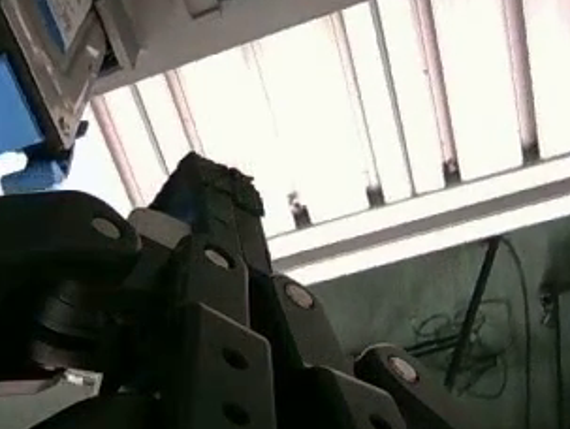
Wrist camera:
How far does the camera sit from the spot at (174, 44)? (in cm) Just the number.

34.8

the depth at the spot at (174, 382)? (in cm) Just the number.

8.6

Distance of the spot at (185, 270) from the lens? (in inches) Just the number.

4.5

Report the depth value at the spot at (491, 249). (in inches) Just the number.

55.8

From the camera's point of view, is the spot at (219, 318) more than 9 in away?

nope

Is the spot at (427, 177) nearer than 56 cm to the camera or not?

yep

